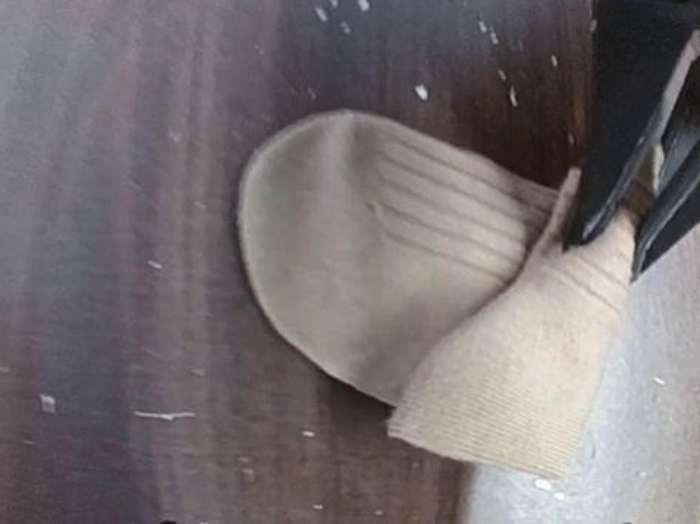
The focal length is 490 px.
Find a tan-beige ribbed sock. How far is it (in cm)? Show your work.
Position in the image: (383, 231)
Edge pixels: (318, 364), (424, 135)
Span in the image = sqrt((424 - 318)**2 + (364 - 135)**2) = 252 px
True span ~ 7.6 cm
Depth = focal length * true span / span in the image = 490 * 7.6 / 252 = 14.8 cm
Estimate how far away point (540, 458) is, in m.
0.109
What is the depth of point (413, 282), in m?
0.141
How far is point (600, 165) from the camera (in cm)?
10.4
